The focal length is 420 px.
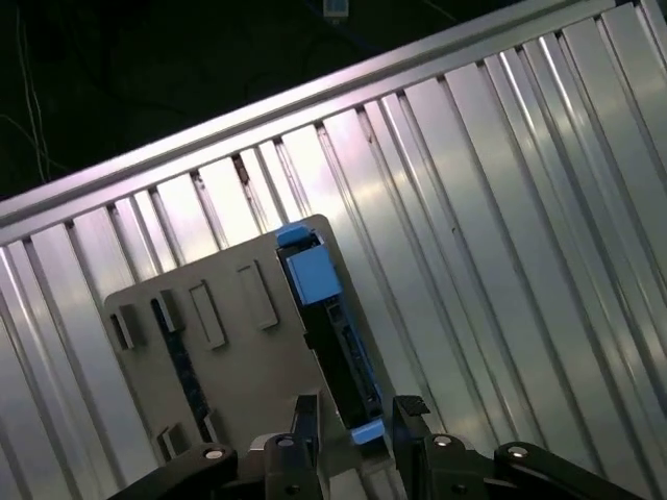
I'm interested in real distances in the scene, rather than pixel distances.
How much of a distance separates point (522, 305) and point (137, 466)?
0.372m

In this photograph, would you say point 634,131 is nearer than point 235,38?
Yes

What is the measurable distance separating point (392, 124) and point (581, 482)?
32.9 cm

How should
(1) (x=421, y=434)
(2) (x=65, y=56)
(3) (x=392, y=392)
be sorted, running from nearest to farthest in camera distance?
(1) (x=421, y=434) < (3) (x=392, y=392) < (2) (x=65, y=56)

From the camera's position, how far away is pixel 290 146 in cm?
37.2

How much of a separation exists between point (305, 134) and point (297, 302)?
20.8 cm

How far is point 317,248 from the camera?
20.9cm

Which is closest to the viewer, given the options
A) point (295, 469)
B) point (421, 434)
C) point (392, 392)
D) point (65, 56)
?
point (295, 469)

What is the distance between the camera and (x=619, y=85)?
381 millimetres

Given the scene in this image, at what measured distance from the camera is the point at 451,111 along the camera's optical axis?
378 millimetres

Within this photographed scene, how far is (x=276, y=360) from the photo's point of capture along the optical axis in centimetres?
35.5

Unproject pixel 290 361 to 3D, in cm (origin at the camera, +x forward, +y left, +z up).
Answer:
(35.5, 3.5, -9.2)

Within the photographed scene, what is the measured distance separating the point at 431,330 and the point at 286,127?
224 millimetres

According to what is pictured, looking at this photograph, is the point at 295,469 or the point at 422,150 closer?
the point at 295,469

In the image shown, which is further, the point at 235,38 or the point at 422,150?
the point at 235,38

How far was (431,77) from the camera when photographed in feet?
1.241

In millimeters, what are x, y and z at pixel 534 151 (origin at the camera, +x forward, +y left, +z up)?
(378, -187, 95)

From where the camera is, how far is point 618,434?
14.63 inches

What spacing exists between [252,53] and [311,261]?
1174mm

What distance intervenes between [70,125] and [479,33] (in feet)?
4.007

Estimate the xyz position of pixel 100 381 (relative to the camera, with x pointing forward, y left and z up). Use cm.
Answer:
(36.2, 20.3, -11.2)

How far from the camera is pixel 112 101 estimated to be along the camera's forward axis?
119.1cm

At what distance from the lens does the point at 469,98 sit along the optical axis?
0.378 m
